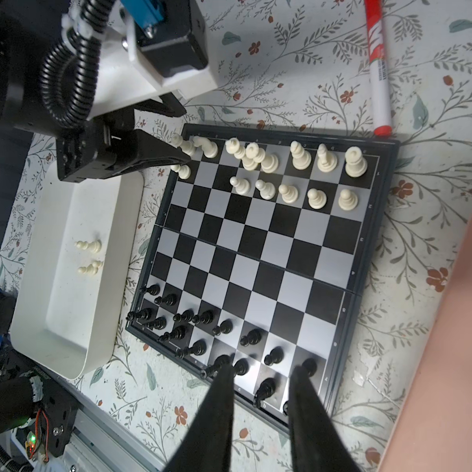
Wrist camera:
What's nearer the fingertips, the cream-white pawn at (355, 159) or the white tray at (64, 327)? The cream-white pawn
I need the approach-axis distance from the fingertips to the board at (268, 262). (Unit: cm) 15.2 cm
Should you shift left or right to be lined up with the black chessmen at (273, 358)? Right
